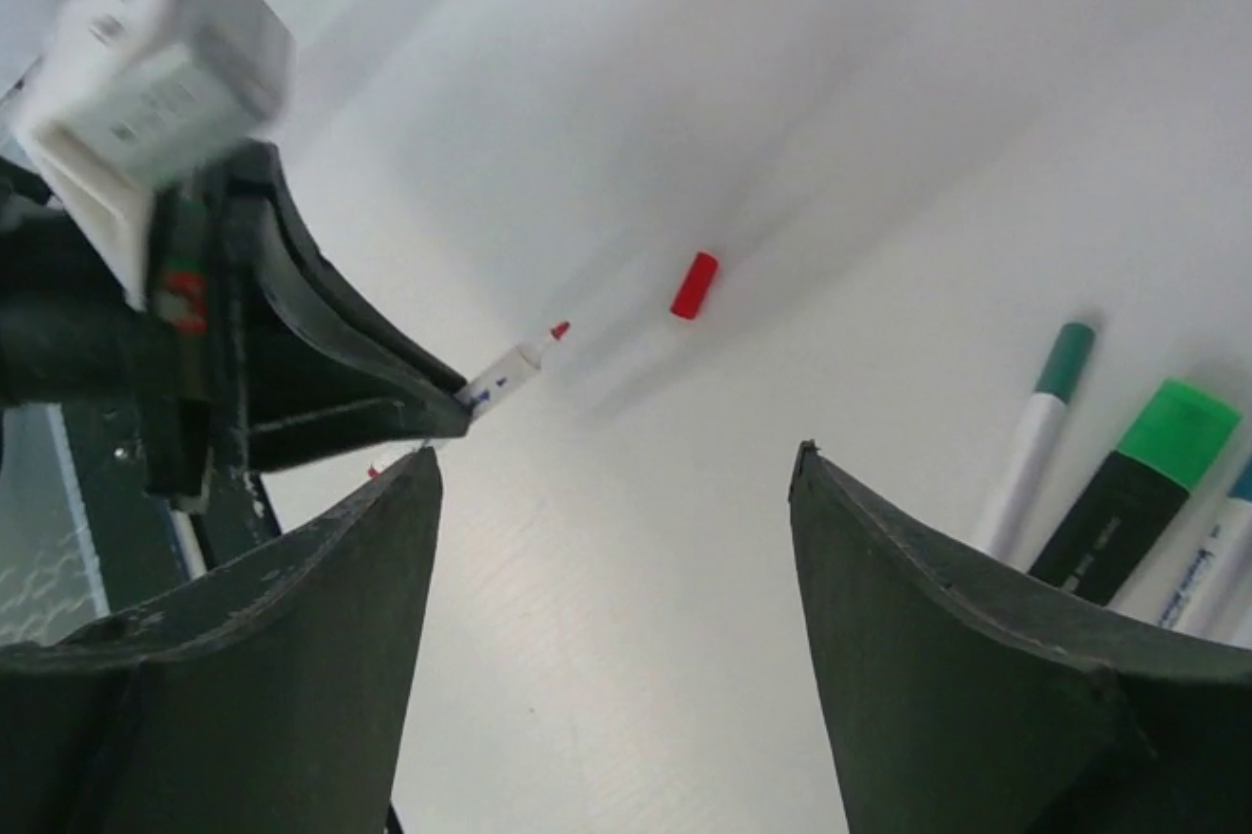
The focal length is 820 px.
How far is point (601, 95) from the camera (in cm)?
44.4
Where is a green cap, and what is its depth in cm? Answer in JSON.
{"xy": [1173, 439], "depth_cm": 27.5}
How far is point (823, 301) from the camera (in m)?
0.36
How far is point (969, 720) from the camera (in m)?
0.07
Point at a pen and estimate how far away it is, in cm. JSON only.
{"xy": [1034, 439], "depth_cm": 30.3}
